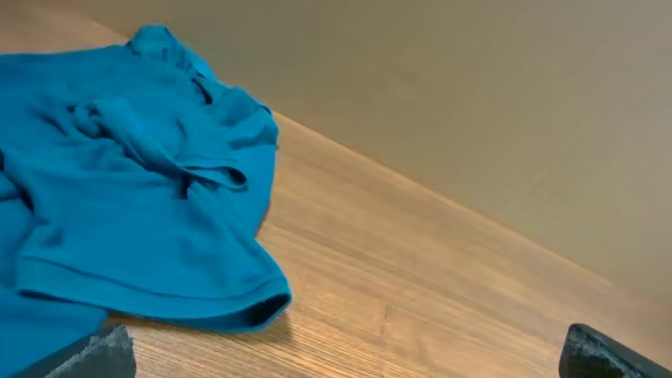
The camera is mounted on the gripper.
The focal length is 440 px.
farther from lens, point (551, 362) or point (176, 191) = point (551, 362)
farther from lens, point (401, 32) or point (79, 362) = point (401, 32)
depth of point (352, 183) (meters) = 0.546
range to point (630, 33) (meters) = 0.502
measured depth of point (338, 173) (meters) = 0.551
